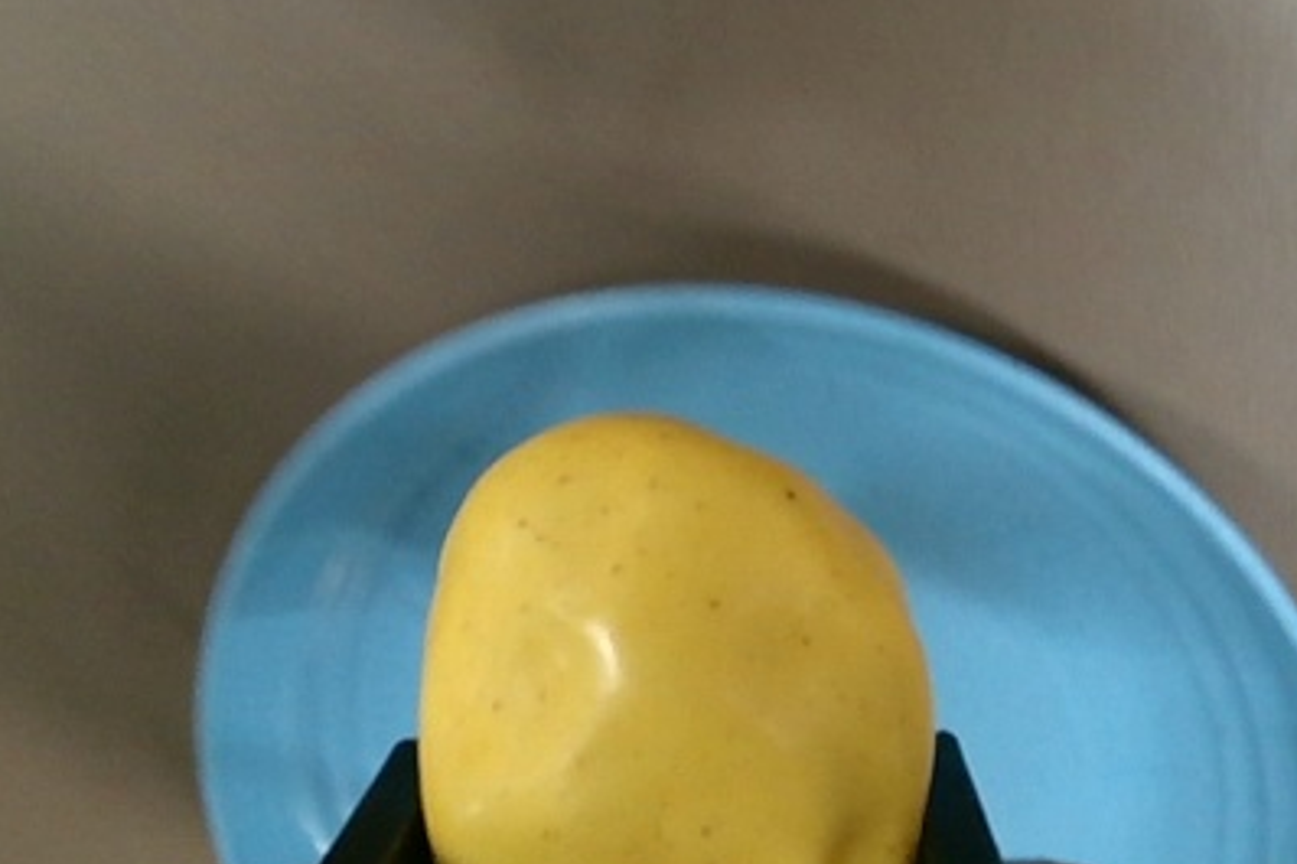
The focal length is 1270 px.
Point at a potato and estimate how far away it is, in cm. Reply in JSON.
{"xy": [672, 761], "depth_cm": 12.5}
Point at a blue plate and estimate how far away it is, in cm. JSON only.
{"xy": [1145, 630], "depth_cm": 19.7}
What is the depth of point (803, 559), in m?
0.135
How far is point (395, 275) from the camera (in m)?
0.216
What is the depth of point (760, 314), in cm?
18.7
